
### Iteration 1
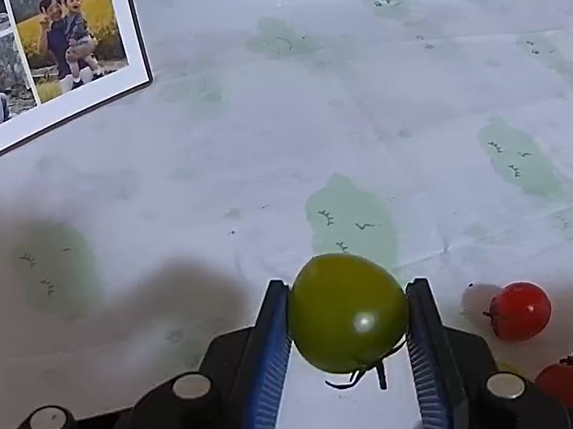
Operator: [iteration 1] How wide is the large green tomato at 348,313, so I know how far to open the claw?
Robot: approx. 3.0 cm

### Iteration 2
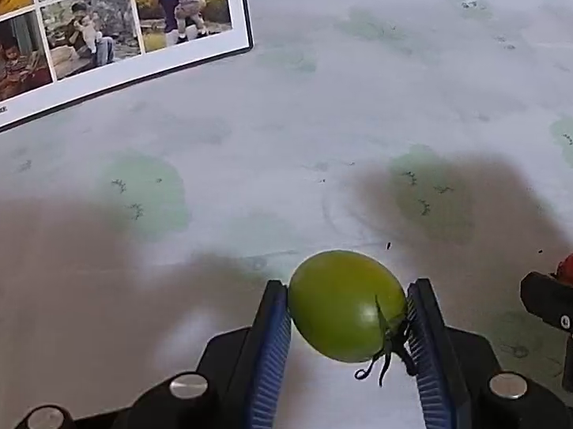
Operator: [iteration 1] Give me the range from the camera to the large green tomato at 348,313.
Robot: approx. 11.1 cm
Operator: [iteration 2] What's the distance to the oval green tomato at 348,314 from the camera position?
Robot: approx. 10.7 cm
